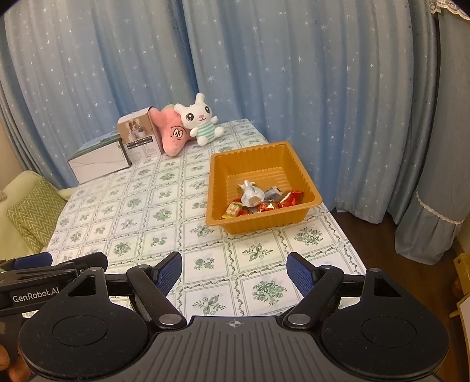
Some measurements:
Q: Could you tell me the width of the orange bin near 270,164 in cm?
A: 21.9 cm.
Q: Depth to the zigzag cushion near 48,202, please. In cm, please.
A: 110.5 cm.
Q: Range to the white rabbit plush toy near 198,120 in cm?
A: 76.1 cm.
